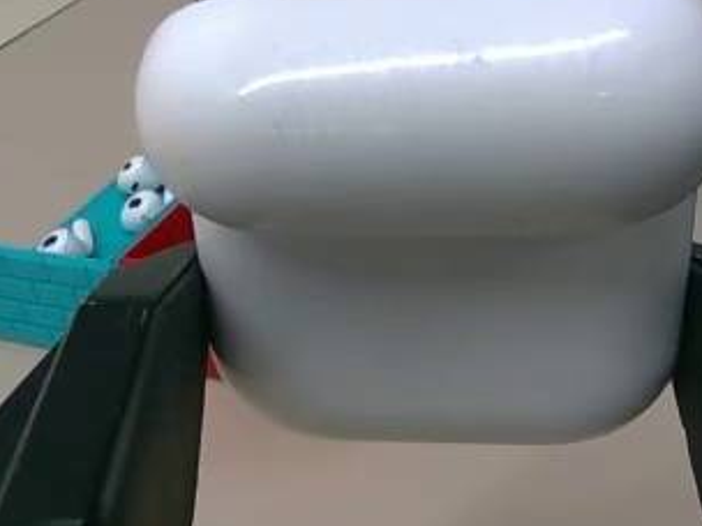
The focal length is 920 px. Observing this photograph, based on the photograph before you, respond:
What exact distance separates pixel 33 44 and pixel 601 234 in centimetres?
46.2

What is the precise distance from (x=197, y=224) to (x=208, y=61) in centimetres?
2.1

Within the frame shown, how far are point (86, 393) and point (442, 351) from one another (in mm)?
35

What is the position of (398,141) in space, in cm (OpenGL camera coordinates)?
(0.4, 0.9, -7.1)

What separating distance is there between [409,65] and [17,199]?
0.976ft

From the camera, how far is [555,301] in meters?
0.086

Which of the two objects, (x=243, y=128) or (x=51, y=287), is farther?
(x=51, y=287)

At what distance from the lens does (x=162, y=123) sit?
0.074 m

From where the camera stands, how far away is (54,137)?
38.2cm

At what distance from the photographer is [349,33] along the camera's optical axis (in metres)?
0.071

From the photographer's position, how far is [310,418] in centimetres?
9.6

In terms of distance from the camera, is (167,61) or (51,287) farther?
(51,287)

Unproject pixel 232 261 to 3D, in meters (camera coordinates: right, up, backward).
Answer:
(-0.011, 0.000, -0.088)

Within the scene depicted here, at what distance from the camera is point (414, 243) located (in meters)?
0.084

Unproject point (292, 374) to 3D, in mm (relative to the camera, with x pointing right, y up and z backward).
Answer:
(-6, -11, -93)

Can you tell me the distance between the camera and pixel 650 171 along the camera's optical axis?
71 millimetres

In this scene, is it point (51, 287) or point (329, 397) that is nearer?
point (329, 397)

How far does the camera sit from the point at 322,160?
0.071 m

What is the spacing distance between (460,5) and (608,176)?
1.8cm

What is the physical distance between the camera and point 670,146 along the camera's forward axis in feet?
0.230
